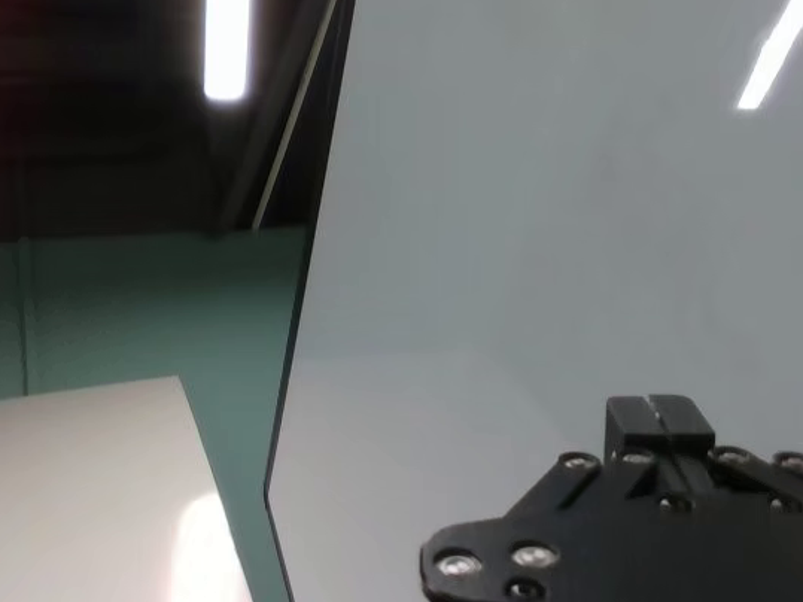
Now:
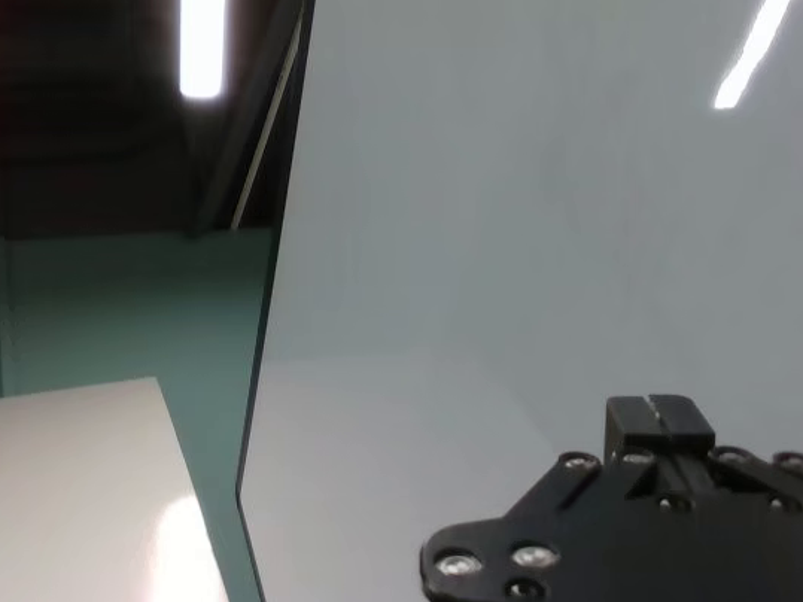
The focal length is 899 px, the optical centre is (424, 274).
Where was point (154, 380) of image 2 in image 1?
[176, 379]
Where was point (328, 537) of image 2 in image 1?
[361, 536]
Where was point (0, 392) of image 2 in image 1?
[24, 390]
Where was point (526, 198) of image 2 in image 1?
[575, 204]
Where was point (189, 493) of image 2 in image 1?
[212, 492]
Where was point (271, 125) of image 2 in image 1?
[293, 127]
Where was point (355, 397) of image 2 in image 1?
[391, 398]
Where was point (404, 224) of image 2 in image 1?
[445, 227]
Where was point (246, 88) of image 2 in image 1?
[269, 89]
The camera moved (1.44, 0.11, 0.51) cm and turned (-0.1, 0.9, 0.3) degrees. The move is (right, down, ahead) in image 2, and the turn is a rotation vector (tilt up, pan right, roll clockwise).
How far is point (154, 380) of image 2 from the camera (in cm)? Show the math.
Same point in image 1: (176, 379)
Lens distortion: small
With the camera's turn undone = (176, 379) rotated by (0.1, -0.9, -0.3) degrees = (161, 379)
Disparity in x = 161 − 154 = 7 px, too small to triangulate
Depth ≈ 182.8 cm
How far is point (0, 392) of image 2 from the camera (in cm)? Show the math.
Same point in image 1: (24, 390)
Lens distortion: small
With the camera's turn undone = (24, 390) rotated by (0.1, -0.9, -0.3) degrees = (8, 391)
Disparity in x = 8 − 0 = 8 px, too small to triangulate
Depth ≈ 178.9 cm
